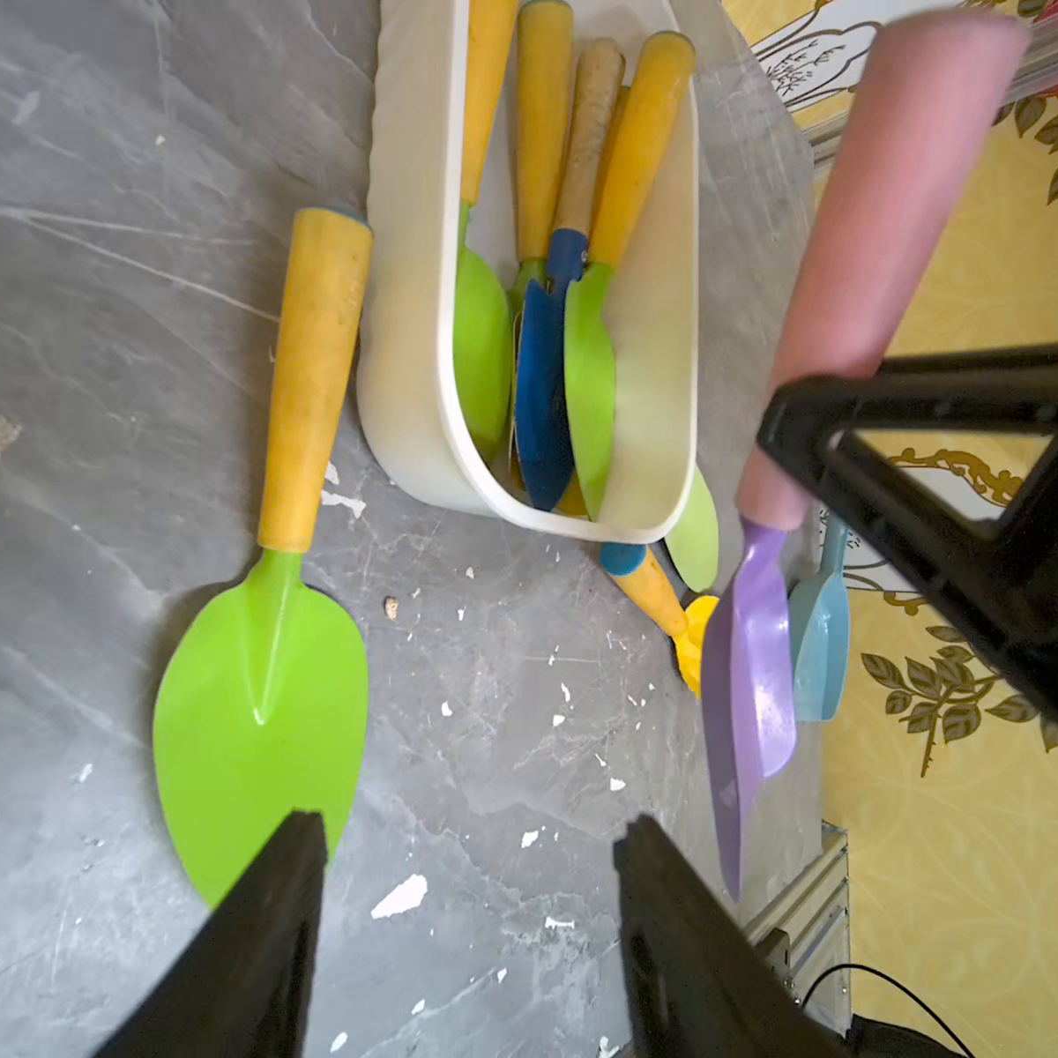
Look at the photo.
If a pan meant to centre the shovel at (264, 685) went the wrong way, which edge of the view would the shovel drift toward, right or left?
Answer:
left
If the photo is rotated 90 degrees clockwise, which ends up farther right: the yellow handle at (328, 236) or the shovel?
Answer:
the yellow handle
